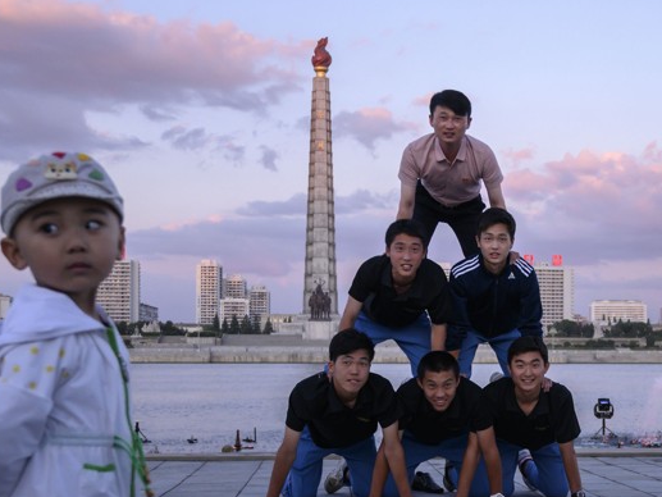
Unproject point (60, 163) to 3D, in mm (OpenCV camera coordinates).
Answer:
(-656, -207, 2755)

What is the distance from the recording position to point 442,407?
25.3ft

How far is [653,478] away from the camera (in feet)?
32.2

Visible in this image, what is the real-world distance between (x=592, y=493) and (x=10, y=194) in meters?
7.10

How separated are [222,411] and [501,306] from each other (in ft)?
61.4

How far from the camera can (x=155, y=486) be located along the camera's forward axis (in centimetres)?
953

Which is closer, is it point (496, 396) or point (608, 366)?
point (496, 396)

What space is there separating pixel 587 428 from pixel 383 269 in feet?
43.5

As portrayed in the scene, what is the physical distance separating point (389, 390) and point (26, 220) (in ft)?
16.7

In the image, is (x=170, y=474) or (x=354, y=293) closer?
(x=354, y=293)

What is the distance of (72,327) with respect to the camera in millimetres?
2674

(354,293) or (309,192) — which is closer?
(354,293)

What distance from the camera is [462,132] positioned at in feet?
26.5

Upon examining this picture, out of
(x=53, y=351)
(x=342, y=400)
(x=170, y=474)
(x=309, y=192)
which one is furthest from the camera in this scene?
(x=309, y=192)

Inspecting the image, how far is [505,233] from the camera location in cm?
767

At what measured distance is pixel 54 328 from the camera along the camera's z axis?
2.65 metres

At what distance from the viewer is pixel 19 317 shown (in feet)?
8.78

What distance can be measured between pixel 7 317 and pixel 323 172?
63.8m

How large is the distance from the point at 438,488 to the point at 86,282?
23.0 feet

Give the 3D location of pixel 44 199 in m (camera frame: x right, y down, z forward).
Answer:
(-0.69, -0.12, 2.73)

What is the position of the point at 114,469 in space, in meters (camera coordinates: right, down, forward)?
(-0.53, 0.55, 2.70)

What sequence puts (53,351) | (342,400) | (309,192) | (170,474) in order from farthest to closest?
(309,192)
(170,474)
(342,400)
(53,351)

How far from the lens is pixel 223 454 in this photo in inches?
490
